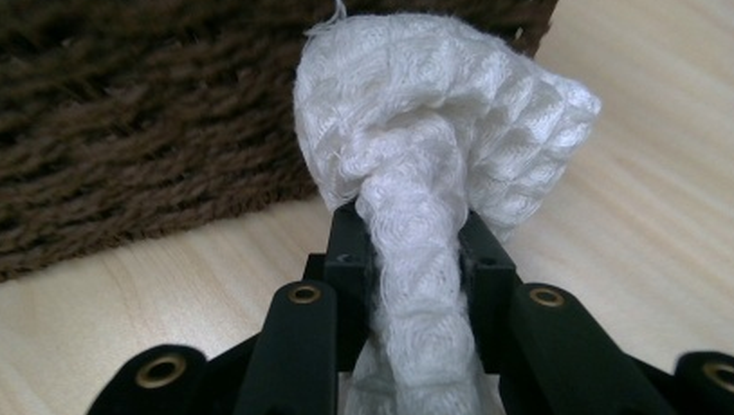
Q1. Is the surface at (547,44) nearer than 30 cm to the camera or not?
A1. Yes

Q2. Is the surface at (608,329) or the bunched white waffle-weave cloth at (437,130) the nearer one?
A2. The bunched white waffle-weave cloth at (437,130)

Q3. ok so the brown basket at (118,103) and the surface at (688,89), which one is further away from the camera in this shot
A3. The surface at (688,89)

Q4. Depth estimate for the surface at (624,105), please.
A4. 15.7 cm

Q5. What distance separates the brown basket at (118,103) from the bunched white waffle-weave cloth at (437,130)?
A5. 6.6 cm

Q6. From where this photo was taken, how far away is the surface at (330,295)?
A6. 6.9 cm

